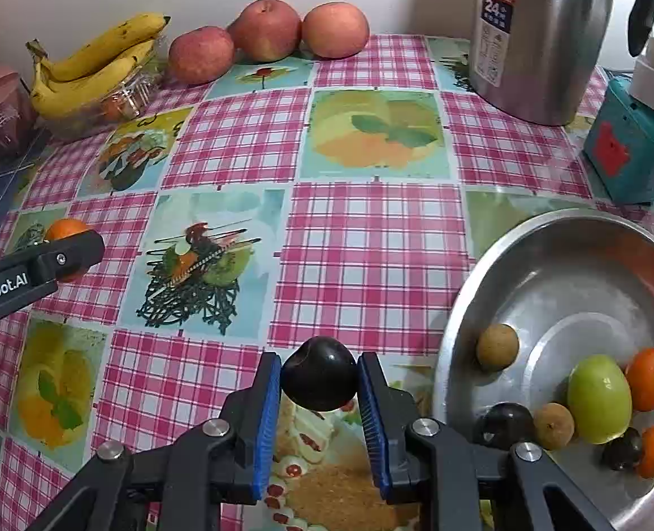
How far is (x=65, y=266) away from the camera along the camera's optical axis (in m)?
0.124

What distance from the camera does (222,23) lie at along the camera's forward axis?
348 millimetres

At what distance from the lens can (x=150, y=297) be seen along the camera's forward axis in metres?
0.225

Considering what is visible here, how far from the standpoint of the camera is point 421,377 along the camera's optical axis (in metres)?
0.180

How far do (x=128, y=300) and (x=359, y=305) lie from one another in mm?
168

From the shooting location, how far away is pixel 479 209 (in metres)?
0.223

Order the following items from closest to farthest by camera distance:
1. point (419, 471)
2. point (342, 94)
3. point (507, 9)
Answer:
point (419, 471) → point (507, 9) → point (342, 94)

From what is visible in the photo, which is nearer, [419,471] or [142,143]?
[419,471]

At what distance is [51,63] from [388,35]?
17.23 inches

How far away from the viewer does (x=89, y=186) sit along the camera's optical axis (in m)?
0.291

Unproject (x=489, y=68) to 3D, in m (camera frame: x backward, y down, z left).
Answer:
(-0.249, -0.176, -0.146)

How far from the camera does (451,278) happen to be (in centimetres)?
20.4

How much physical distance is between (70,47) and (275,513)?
0.629 m

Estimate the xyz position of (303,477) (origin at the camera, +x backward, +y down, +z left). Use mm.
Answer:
(-162, 115, 12)

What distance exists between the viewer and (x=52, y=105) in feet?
0.964

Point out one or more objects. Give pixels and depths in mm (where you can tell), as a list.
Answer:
- dark plum [320,373]: 111 mm
- tangerine [64,227]: 142 mm
- steel thermos jug [540,4]
- green fruit [598,398]: 128 mm
- steel bowl [600,236]: 177 mm
- teal box [639,157]

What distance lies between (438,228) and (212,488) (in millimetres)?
202

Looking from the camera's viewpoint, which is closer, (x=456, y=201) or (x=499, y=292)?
(x=499, y=292)
